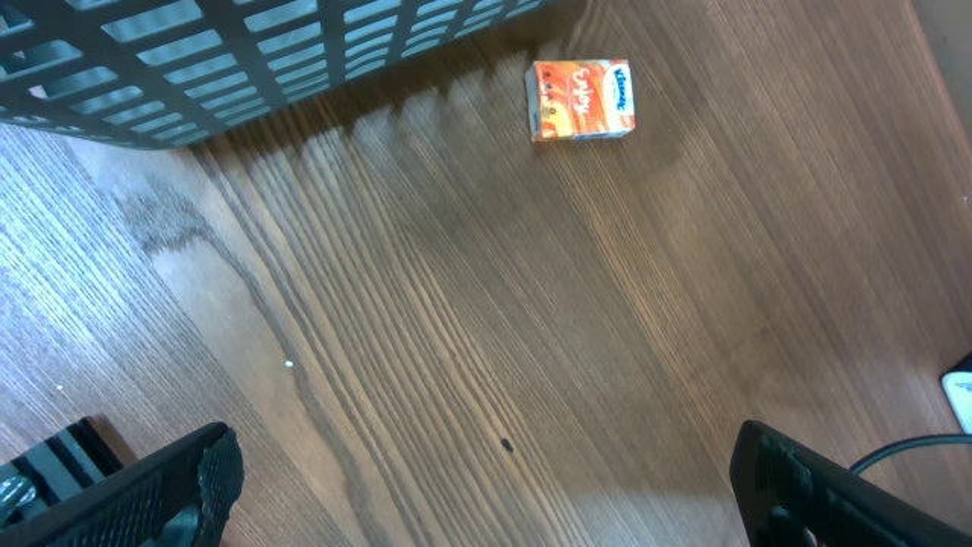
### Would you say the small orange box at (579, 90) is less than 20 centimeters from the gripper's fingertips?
No

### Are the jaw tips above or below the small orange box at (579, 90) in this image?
Below

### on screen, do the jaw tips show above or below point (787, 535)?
Above

